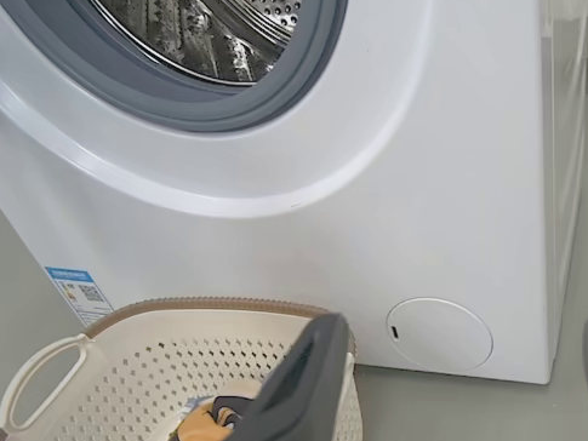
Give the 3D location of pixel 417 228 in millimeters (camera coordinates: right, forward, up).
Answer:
(101, 491, -7)

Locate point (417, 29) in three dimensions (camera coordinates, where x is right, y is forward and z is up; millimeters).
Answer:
(83, 403, 130)

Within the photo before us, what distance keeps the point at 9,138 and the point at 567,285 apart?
583 mm

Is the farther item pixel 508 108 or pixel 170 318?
pixel 170 318

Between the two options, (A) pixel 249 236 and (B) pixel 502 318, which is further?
(A) pixel 249 236

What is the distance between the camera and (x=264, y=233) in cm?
57.3

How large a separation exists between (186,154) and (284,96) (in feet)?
0.433

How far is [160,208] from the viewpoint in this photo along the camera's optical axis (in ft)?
2.004

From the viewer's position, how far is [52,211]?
68.6 centimetres

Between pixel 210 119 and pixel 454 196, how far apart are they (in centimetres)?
22.1

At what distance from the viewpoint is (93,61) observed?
0.576m

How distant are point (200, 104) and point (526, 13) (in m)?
0.290

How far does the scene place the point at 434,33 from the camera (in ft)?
1.267

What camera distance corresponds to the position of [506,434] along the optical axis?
53.4 centimetres

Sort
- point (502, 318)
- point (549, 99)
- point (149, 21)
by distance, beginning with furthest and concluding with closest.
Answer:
point (149, 21) → point (502, 318) → point (549, 99)

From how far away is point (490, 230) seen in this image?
0.458 meters

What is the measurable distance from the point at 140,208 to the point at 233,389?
0.209 meters

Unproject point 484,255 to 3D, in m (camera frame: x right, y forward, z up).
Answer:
(0.155, 0.475, -0.029)

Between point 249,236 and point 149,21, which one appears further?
point 149,21

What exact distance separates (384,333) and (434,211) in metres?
0.171

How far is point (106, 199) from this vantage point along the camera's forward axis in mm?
635

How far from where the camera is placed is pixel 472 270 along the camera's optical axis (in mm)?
493

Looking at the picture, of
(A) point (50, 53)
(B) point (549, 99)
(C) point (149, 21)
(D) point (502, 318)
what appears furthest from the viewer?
(C) point (149, 21)
